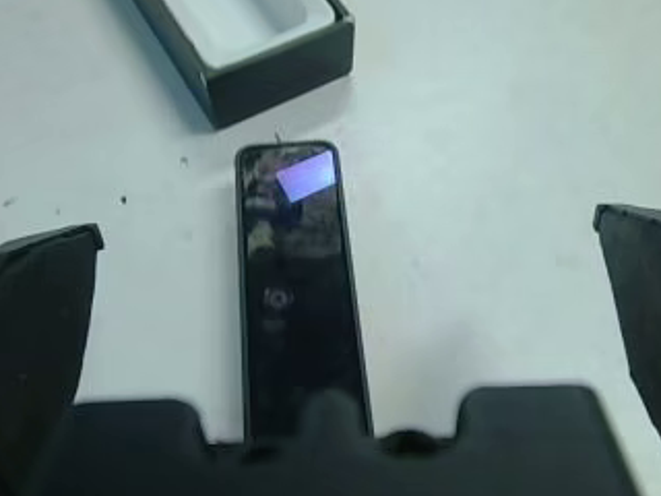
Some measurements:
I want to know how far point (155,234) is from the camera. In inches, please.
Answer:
6.7
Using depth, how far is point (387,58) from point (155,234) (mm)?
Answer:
93
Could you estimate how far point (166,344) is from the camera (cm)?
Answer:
15.6
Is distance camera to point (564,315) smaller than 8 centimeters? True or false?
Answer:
false
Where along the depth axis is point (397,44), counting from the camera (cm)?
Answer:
20.2
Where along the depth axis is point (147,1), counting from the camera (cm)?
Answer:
19.4
